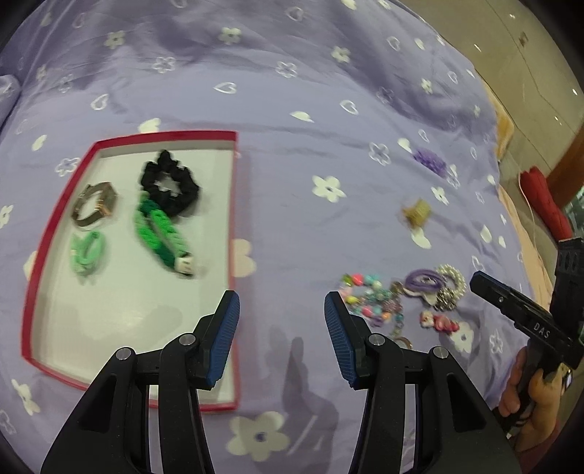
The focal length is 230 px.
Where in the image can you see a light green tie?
(87, 253)

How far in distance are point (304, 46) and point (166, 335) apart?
0.553 metres

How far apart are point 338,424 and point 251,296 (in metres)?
0.130

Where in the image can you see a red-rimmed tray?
(233, 204)

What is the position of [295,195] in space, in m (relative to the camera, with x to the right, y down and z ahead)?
(0.016, -0.051, 0.255)

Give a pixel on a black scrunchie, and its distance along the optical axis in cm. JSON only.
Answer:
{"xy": [169, 184], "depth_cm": 22.5}

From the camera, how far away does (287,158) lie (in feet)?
0.928

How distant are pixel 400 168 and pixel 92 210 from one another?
46.1 cm

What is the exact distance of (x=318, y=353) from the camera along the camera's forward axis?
0.165m

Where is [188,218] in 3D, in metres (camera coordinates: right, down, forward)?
(-0.094, -0.022, 0.213)

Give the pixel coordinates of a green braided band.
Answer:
[160, 237]

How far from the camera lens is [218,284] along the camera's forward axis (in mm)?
182

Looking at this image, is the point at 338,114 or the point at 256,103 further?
the point at 338,114

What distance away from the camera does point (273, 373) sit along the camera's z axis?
151 millimetres

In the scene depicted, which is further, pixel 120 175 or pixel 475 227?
pixel 475 227

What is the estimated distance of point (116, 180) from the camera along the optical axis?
0.716 feet

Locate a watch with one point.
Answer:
(95, 204)

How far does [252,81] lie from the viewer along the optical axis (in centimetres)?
33.9

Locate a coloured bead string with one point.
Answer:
(369, 295)

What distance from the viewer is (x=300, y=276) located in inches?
7.98

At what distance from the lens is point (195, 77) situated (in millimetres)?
310

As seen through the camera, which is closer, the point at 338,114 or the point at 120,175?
the point at 120,175

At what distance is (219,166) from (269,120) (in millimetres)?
122
